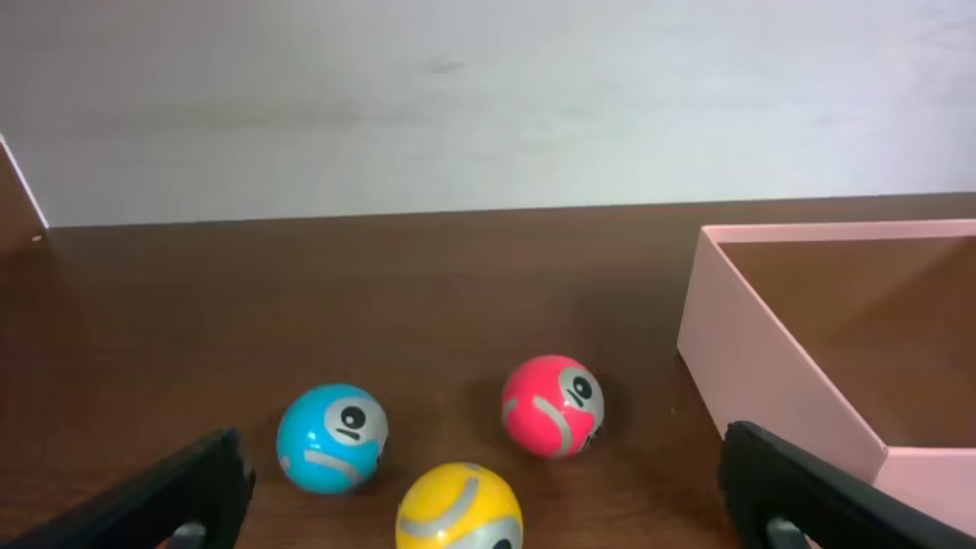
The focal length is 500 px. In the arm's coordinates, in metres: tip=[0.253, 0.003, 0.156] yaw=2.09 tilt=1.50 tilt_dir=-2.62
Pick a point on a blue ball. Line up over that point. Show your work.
Blue ball: pixel (333, 429)
Where the gripper would land: below the image
Error right in the image ~ -0.082 m
Error up in the image ~ 0.112 m
Image right, in the arm's axes = (cos(yaw), sin(yaw)) = (cos(2.09), sin(2.09)) = (-0.496, 0.868)
Image up, in the arm's axes = (-sin(yaw), cos(yaw)) = (-0.868, -0.496)
Move = error right * image right + error up * image up = -0.082 * (-0.496, 0.868) + 0.112 * (-0.868, -0.496) = (-0.057, -0.127) m
New position = tip + move = (0.253, 0.003) + (-0.057, -0.127) = (0.196, -0.124) m
Distance to move = sqrt((-0.057)**2 + (-0.127)**2) = 0.139 m
Lined up before moving (within 0.02 m)? 0.139 >= 0.02, so no
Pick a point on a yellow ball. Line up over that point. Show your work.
Yellow ball: pixel (459, 513)
Where the gripper would land: below the image
Error right in the image ~ -0.015 m
Error up in the image ~ 0.064 m
Image right, in the arm's axes = (cos(yaw), sin(yaw)) = (cos(2.09), sin(2.09)) = (-0.496, 0.868)
Image up, in the arm's axes = (-sin(yaw), cos(yaw)) = (-0.868, -0.496)
Move = error right * image right + error up * image up = -0.015 * (-0.496, 0.868) + 0.064 * (-0.868, -0.496) = (-0.048, -0.045) m
New position = tip + move = (0.253, 0.003) + (-0.048, -0.045) = (0.205, -0.042) m
Distance to move = sqrt((-0.048)**2 + (-0.045)**2) = 0.066 m
Lined up before moving (within 0.02 m)? 0.066 >= 0.02, so no
